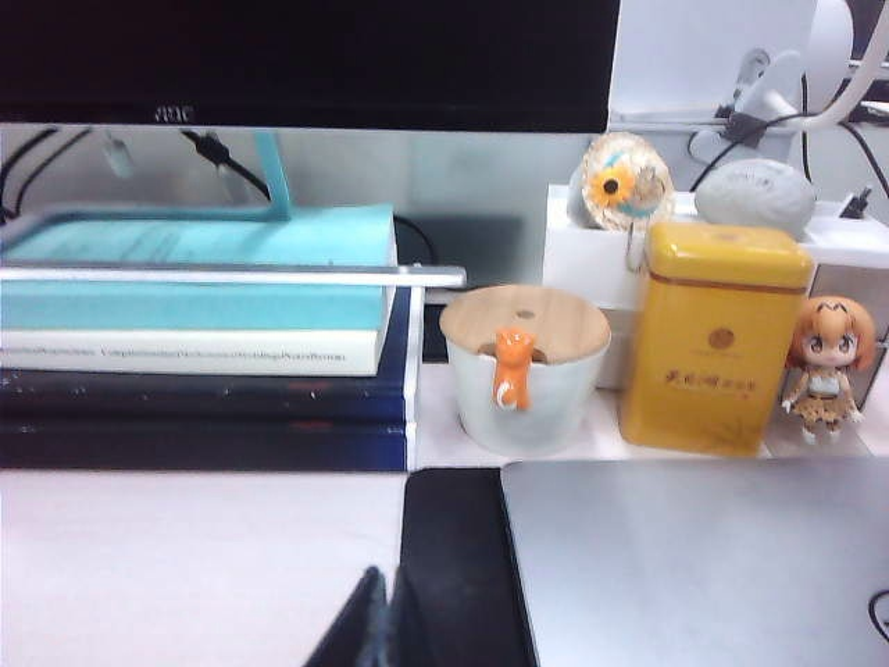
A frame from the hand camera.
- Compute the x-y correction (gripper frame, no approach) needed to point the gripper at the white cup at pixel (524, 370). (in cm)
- right 4.3 centimeters, then down 11.3 centimeters
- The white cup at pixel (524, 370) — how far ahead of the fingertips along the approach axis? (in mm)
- 216 millimeters
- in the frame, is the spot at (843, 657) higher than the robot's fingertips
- no
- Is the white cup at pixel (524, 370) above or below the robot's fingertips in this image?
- above
